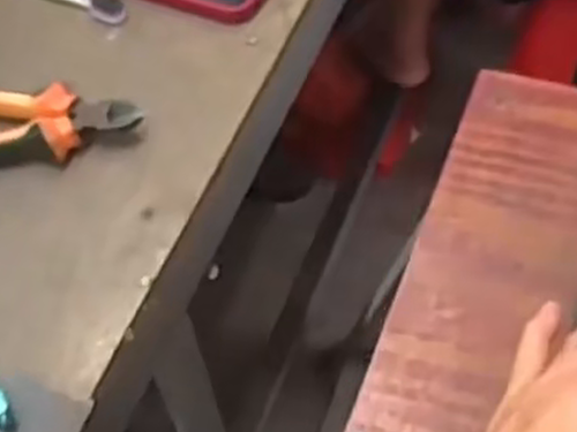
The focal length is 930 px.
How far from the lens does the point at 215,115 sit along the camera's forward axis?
0.570m

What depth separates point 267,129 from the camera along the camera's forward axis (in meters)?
0.602

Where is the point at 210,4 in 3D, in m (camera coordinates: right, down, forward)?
(-0.052, -0.141, 0.612)

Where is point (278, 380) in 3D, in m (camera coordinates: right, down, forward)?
(-0.012, 0.195, 1.103)

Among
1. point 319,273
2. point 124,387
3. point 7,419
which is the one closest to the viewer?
point 7,419

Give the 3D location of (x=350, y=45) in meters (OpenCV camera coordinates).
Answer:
(0.084, -0.232, 1.261)

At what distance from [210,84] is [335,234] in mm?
601

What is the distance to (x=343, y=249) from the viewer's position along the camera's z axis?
117.7 cm

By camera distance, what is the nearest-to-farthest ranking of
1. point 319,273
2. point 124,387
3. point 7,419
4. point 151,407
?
1. point 7,419
2. point 124,387
3. point 151,407
4. point 319,273

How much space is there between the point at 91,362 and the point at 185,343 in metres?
0.123

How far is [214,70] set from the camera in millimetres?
594

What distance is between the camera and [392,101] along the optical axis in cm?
132.9

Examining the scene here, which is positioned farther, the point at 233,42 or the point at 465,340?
the point at 233,42

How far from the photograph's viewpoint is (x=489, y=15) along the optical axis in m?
1.359

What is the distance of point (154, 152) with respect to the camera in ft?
1.825

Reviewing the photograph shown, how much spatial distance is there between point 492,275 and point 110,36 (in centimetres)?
29.2

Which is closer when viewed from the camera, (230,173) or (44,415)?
(44,415)

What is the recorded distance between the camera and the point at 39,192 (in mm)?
550

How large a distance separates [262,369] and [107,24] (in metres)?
0.624

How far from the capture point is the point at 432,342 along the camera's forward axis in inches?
20.27

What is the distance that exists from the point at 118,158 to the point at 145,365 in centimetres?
12.6

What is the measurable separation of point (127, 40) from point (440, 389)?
0.302 meters
